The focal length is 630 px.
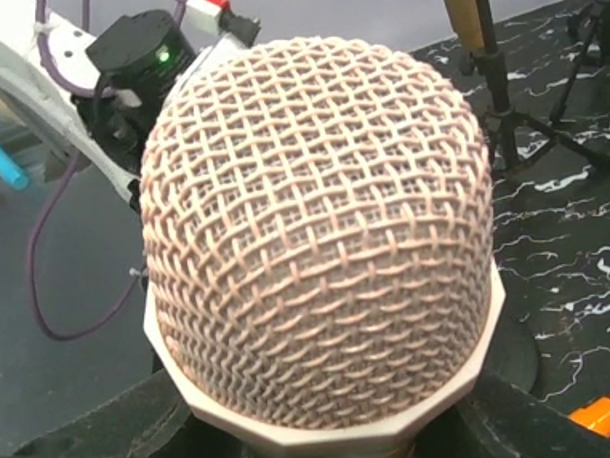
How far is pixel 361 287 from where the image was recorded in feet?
0.210

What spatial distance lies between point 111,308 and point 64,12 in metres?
0.395

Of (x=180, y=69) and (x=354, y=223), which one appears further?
(x=180, y=69)

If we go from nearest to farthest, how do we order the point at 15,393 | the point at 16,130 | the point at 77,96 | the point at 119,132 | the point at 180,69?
the point at 180,69 → the point at 119,132 → the point at 77,96 → the point at 15,393 → the point at 16,130

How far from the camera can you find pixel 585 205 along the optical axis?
0.592 m

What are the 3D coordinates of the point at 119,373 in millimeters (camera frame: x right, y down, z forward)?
(-200, 157, 683)

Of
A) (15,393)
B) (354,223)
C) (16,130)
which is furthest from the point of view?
(16,130)

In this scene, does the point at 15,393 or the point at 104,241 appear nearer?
the point at 15,393

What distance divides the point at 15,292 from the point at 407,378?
86.3 cm

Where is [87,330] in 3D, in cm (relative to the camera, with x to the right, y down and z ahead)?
(-25.3, 11.8, 73.8)

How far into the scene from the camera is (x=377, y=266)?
0.063 meters

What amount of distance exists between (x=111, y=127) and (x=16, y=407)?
1.438ft

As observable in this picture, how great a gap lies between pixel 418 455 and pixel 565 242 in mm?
509

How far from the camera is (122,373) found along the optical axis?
68.2 centimetres

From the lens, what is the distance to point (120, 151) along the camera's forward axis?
1.430 feet

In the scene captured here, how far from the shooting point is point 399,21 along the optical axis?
86.0 centimetres

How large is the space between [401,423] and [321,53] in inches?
1.76

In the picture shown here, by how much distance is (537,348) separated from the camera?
52.5 cm

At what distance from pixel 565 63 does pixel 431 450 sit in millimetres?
713

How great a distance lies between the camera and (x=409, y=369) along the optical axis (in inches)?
2.78

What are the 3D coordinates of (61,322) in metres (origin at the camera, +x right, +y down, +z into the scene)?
(-0.293, 0.113, 0.767)

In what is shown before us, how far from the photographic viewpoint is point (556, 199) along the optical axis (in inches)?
23.96

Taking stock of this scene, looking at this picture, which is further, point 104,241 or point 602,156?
point 104,241
